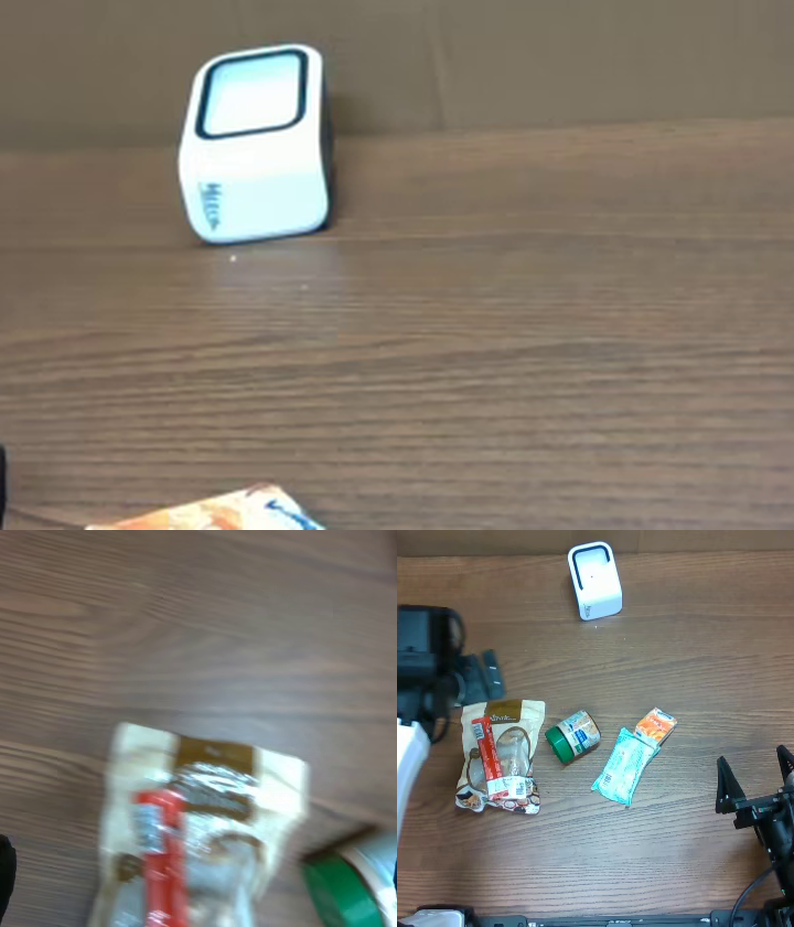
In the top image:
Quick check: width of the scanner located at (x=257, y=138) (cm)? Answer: Best guess: 9.2 cm.
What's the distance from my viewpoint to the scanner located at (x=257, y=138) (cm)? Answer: Somewhere near 52.2 cm.
